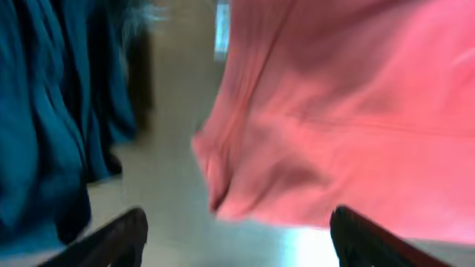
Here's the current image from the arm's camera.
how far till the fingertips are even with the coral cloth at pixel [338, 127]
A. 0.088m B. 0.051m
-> A
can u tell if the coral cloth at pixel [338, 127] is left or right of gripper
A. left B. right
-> B
